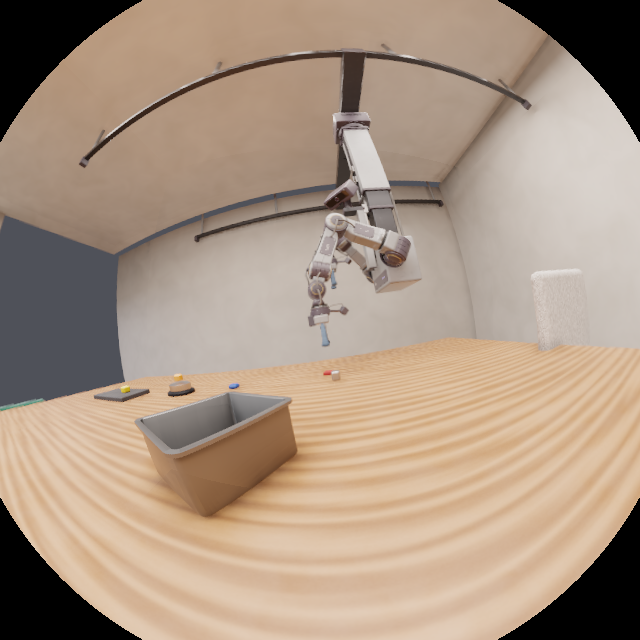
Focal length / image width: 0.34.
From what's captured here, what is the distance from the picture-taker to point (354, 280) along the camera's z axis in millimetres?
2330

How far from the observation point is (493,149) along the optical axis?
1.131 metres

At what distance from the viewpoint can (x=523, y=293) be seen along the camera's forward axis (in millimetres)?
1358

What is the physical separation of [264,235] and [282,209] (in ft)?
1.289

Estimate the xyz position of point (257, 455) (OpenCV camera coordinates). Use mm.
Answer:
(-67, 145, 199)

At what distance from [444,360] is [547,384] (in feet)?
1.281

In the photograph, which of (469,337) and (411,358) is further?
(469,337)

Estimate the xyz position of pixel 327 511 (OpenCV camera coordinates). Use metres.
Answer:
(0.007, 0.168, 0.142)

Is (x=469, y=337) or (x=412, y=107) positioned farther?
(x=469, y=337)

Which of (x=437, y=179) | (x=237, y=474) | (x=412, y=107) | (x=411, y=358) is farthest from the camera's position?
(x=437, y=179)

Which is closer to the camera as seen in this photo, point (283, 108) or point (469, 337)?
point (283, 108)

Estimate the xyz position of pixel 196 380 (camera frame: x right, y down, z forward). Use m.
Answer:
(-0.591, 0.290, 0.915)

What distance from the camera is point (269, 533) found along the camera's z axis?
116 mm

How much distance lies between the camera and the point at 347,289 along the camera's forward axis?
7.641 feet

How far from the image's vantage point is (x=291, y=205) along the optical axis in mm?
2388

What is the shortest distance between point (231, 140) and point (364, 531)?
2.168 meters

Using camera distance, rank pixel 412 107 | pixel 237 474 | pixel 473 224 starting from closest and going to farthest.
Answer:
1. pixel 237 474
2. pixel 412 107
3. pixel 473 224

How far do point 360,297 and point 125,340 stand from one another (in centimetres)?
342.9

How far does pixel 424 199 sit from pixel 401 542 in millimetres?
3013

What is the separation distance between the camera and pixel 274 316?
7.696 ft

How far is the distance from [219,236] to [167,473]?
2775 millimetres

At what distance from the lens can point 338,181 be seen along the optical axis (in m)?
1.784

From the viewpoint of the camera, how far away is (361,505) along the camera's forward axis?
144 mm
